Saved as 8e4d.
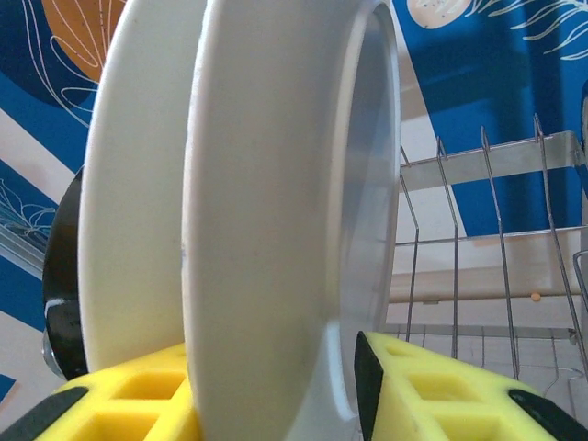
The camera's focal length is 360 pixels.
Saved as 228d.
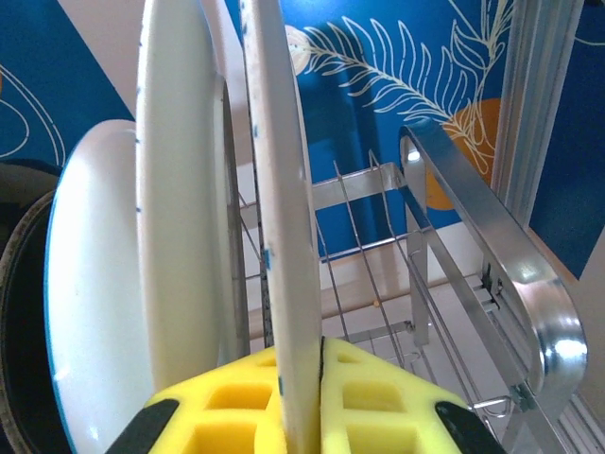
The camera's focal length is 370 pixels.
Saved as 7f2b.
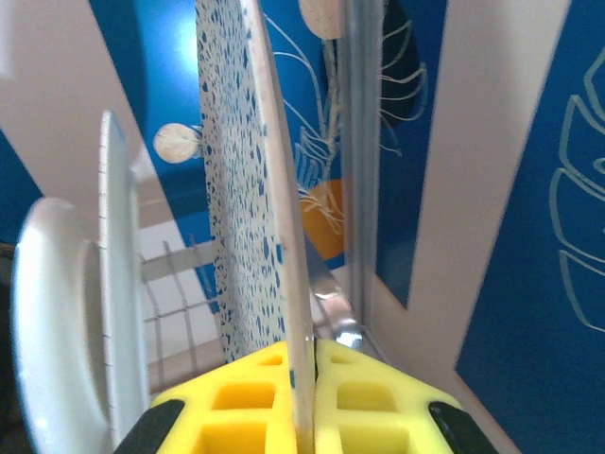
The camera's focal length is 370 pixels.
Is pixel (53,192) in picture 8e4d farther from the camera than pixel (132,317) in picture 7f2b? yes
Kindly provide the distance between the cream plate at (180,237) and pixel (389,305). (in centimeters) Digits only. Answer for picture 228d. 59
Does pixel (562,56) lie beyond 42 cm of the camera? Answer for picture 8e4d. no
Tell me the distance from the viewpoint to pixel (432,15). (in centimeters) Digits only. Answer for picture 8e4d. 29
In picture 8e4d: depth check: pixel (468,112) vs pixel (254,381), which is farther pixel (468,112)
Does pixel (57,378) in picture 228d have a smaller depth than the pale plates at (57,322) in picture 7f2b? yes
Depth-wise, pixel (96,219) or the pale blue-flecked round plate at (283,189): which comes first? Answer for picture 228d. pale blue-flecked round plate at (283,189)
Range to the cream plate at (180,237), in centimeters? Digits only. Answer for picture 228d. 8
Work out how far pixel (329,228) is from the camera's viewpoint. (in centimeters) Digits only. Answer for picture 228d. 51
